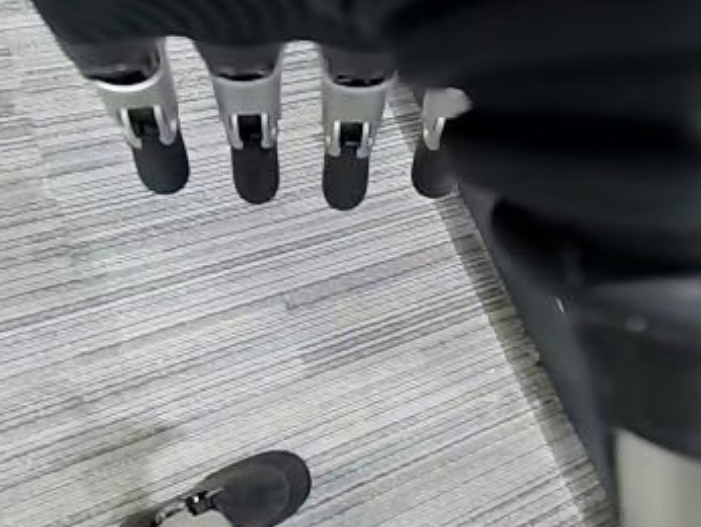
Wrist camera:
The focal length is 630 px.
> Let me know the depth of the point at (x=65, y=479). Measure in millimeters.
Close to 574 mm.
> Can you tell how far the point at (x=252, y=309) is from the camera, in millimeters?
I'd estimate 669 mm.
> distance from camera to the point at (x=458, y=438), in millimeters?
Maybe 697 mm.
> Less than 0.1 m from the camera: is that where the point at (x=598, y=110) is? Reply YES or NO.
YES
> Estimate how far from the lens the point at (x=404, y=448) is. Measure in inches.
Around 26.6 in.
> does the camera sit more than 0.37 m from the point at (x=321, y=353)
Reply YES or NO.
YES
